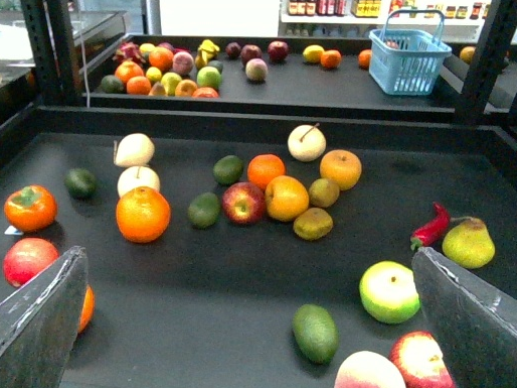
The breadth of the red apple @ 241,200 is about 0.3 ft.
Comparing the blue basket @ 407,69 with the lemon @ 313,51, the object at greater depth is the lemon.
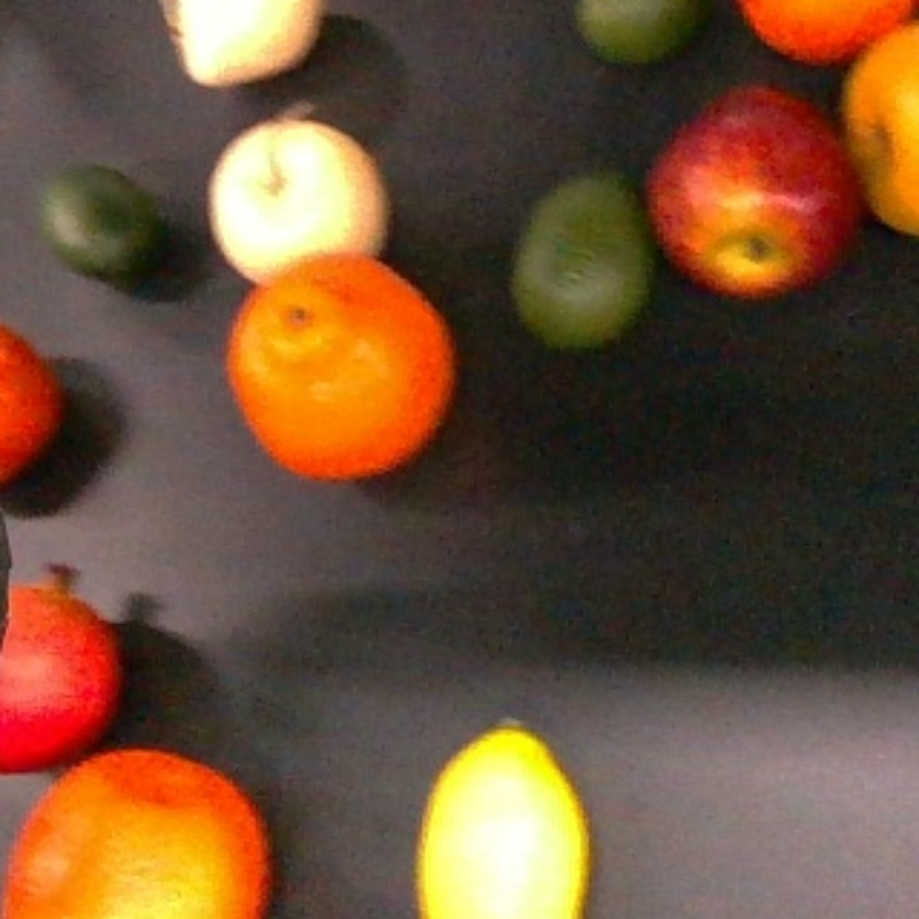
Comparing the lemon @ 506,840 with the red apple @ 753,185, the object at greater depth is the red apple.
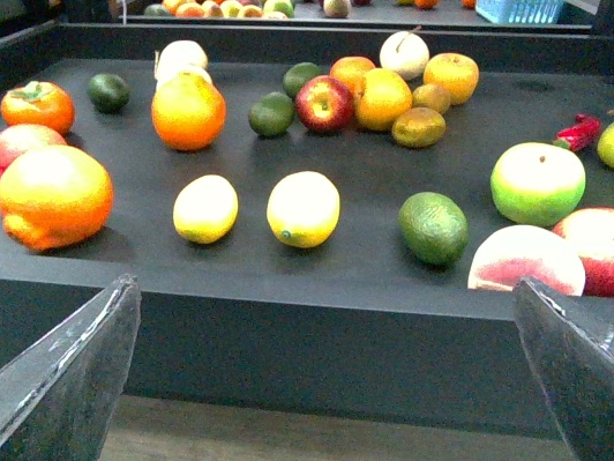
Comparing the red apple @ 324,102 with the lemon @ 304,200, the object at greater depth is the red apple.
